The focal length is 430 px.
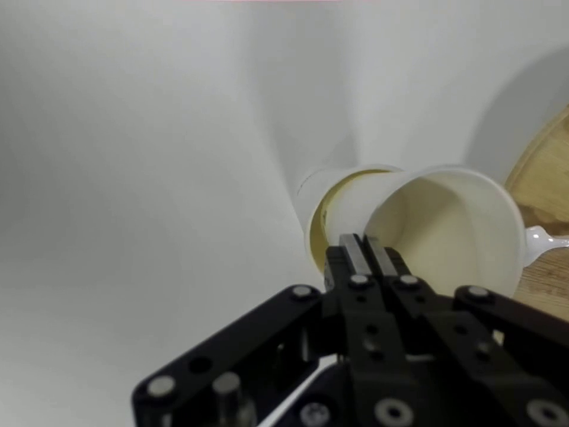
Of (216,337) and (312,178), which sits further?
(312,178)

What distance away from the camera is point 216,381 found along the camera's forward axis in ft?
0.284

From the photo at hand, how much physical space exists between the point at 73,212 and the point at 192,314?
11.2 cm

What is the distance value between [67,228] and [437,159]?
0.277 m

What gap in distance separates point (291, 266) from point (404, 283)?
211mm

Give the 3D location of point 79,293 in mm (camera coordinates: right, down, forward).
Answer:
(-147, 57, 310)

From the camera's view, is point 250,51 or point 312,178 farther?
point 312,178

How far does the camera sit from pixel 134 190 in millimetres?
301

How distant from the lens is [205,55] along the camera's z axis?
0.954ft

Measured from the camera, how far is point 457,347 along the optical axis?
9.5cm

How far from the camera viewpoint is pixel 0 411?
1.043 ft

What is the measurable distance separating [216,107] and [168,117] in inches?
1.29

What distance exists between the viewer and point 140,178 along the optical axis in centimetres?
30.0

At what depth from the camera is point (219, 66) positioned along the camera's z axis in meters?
0.294

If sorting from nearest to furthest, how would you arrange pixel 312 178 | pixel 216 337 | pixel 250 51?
pixel 216 337
pixel 250 51
pixel 312 178

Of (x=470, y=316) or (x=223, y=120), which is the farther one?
(x=223, y=120)

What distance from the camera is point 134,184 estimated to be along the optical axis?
0.301m

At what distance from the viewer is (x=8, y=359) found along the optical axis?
311mm

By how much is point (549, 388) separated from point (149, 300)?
11.24 inches

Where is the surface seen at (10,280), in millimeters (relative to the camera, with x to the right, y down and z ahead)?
(-188, 46, 299)

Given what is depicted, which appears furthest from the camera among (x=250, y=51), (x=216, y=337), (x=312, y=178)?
(x=312, y=178)

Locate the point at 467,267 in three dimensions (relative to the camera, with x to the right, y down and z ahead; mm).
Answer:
(90, 27, 212)

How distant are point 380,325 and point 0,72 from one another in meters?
0.285
